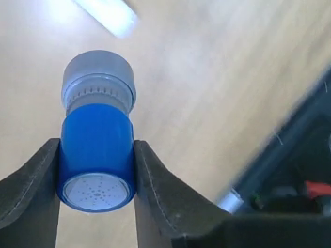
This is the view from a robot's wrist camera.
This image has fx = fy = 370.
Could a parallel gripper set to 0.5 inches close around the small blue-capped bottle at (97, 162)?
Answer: Nope.
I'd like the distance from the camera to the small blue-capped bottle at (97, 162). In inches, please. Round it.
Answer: 5 inches.
